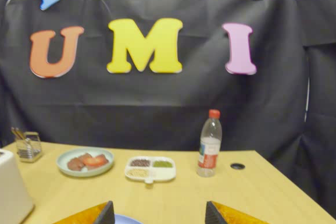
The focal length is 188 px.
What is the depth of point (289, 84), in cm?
81.7
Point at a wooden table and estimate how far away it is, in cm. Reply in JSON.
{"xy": [191, 199], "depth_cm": 42.6}
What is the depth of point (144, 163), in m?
0.595
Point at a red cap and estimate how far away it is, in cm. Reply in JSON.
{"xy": [214, 114], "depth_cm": 53.0}
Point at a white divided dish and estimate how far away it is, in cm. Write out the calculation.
Position in the image: (150, 168)
Edge pixels: (124, 170), (176, 170)
Size in pixels = 176 - 124 = 52 px
Physical size ~ 15.8 cm
Distance from the camera = focal length * physical size / size in pixels = 188 * 15.8 / 52 = 57.1 cm
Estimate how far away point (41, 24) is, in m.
0.743
